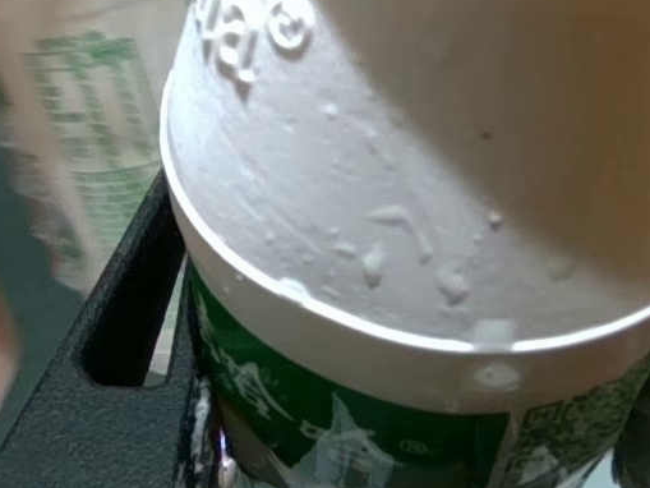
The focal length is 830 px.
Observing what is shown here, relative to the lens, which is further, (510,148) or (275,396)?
(275,396)

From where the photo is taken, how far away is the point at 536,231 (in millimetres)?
64

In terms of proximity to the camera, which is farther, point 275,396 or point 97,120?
point 97,120

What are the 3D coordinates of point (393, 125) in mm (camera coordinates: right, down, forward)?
(5, -9, 61)

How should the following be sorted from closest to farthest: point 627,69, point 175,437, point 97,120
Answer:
point 627,69
point 175,437
point 97,120

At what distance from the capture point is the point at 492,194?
6.2 centimetres

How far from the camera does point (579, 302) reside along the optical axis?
0.068 metres

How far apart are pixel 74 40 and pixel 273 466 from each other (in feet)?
0.264

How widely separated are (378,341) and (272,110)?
0.021 metres

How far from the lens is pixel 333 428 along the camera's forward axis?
81mm

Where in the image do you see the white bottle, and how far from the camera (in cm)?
[471, 90], 5.8 cm

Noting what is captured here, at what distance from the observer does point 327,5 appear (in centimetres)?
5.9

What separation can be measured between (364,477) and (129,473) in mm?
24

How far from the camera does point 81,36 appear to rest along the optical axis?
5.36 inches

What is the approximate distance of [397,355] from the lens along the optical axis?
70mm

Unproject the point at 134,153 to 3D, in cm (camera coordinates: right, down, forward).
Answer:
(-3.4, -1.6, 14.8)

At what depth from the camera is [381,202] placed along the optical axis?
0.211 ft
